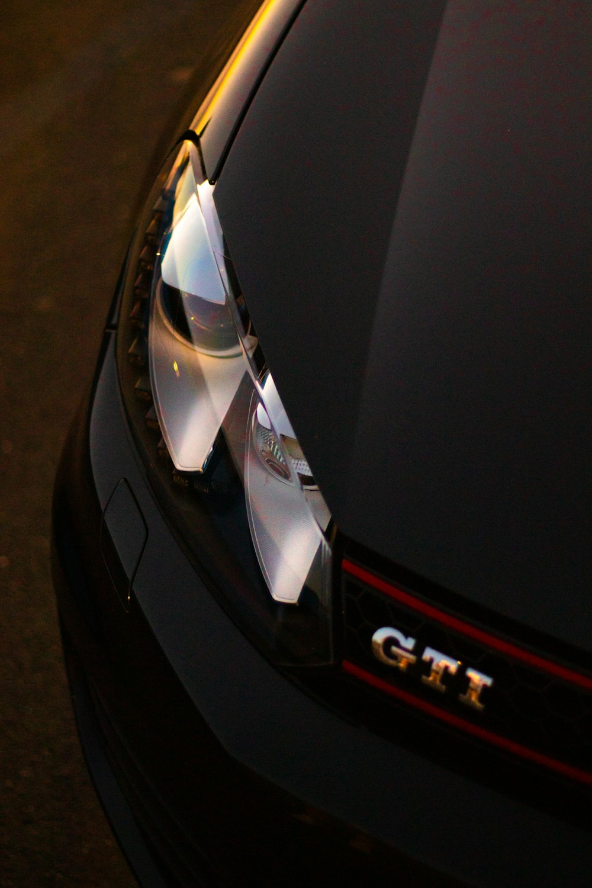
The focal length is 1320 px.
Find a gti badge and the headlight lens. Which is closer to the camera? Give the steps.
Gti badge: at (437, 660), depth ≈ 105.9 cm
Headlight lens: at (221, 425), depth ≈ 121.2 cm
Depths: 105.9 < 121.2
Closer to the camera: gti badge
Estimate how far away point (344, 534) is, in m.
1.07
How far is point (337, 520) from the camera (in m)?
1.08
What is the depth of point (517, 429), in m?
1.08
